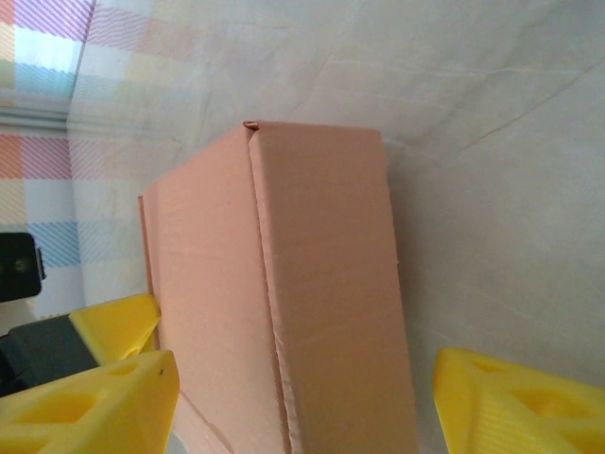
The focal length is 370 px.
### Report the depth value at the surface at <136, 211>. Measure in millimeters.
Approx. 366 millimeters.

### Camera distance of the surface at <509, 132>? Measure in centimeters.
Approx. 9.4 centimeters.

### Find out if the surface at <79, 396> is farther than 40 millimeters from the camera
Yes.

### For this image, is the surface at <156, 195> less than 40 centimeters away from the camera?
Yes.

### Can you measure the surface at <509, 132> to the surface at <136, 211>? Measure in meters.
Approx. 0.346 meters.

